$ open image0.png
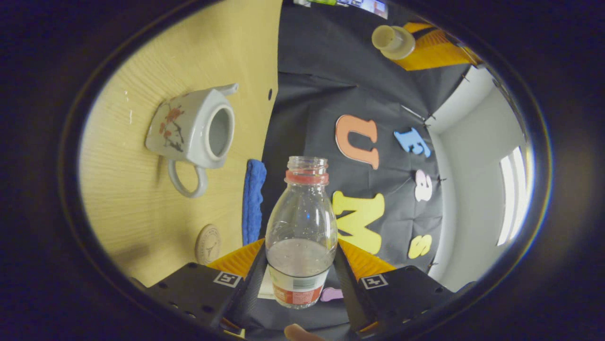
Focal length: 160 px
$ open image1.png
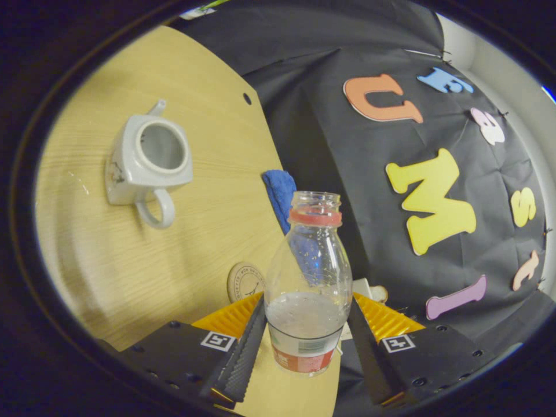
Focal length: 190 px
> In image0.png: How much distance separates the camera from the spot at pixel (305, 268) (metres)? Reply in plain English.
It's roughly 0.099 m from the lens.
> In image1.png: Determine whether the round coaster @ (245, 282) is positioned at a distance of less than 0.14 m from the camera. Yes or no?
No.
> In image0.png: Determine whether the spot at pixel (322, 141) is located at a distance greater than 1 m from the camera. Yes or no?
No.
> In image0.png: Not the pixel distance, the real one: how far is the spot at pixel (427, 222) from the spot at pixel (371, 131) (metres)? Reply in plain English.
Approximately 0.878 m.
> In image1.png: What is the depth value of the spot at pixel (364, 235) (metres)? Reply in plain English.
I'd estimate 0.578 m.
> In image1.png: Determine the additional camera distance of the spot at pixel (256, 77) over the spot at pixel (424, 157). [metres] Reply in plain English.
Something like 0.268 m.
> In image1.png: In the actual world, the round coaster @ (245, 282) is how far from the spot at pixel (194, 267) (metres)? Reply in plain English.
Best guess: 0.082 m.
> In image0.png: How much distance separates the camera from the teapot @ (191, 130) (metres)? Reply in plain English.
Its depth is about 0.074 m.
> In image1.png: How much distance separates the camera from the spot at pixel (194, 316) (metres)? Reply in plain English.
Estimated at 0.149 m.
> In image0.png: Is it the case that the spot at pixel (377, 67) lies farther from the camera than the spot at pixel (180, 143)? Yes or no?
Yes.
